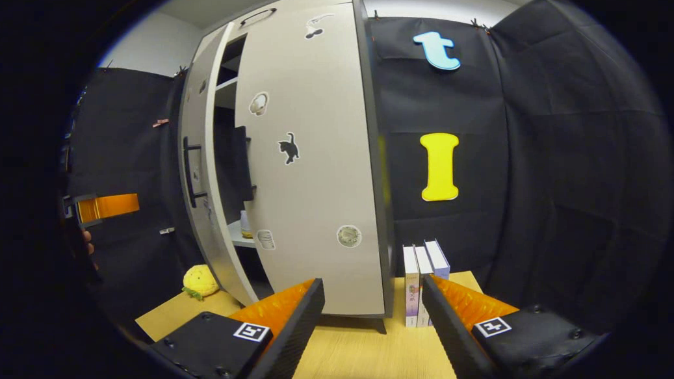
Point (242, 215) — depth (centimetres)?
roughly 47.9 centimetres

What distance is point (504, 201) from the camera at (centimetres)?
roughly 72.2 centimetres

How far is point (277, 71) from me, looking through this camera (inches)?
roughly 12.6 inches

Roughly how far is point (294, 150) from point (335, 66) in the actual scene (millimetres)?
roughly 181 millimetres

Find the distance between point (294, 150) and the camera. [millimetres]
roughly 337 millimetres

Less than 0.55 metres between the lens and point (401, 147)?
nope

